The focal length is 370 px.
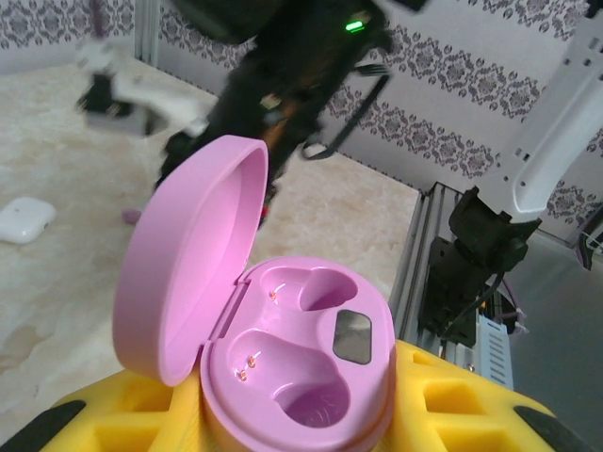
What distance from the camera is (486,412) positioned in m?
0.06

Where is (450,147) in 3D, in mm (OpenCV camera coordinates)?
(306, -161, 725)

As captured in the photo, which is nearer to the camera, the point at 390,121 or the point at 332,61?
the point at 332,61

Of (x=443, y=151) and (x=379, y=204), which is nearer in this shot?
(x=379, y=204)

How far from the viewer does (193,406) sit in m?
0.06

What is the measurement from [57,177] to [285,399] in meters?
0.50

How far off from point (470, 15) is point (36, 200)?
69.2 cm

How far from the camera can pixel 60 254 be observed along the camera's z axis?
1.233ft

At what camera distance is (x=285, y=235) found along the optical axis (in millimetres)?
500

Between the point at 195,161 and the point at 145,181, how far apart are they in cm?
47.9

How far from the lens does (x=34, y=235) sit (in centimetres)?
37.5

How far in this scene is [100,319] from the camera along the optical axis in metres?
0.34

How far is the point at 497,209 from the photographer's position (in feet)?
1.33

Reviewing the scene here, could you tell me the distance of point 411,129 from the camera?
2.418ft

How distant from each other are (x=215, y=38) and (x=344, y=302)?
0.15m

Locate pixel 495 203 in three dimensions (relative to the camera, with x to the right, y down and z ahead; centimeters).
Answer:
(22.1, -2.8, 40.7)

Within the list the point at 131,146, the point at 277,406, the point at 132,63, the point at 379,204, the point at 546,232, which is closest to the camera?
the point at 277,406

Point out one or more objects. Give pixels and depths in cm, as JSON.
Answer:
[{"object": "white pebble-shaped case", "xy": [21, 219], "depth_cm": 37.1}, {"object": "pink charging case", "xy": [311, 378], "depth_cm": 7.5}, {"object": "small mauve blob", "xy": [130, 215], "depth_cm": 43.4}]
